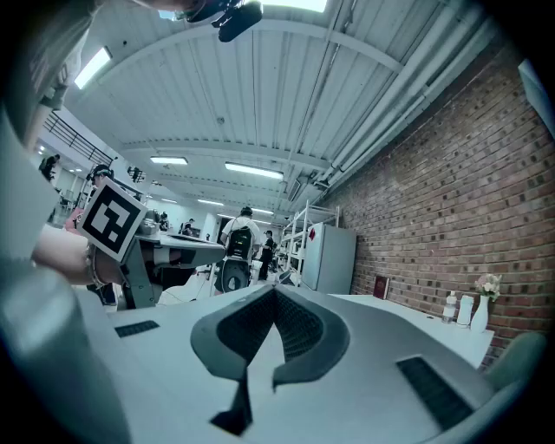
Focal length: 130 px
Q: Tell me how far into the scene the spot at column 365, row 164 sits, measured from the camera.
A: roughly 170.3 centimetres
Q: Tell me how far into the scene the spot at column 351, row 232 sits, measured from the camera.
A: roughly 163.4 centimetres
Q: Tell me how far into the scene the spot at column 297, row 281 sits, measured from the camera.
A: roughly 200.8 centimetres
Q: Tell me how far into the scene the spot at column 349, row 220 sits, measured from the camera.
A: roughly 199.0 centimetres
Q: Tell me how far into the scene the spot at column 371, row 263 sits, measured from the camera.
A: roughly 132.9 centimetres
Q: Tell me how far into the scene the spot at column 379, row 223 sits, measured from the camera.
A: roughly 132.7 centimetres
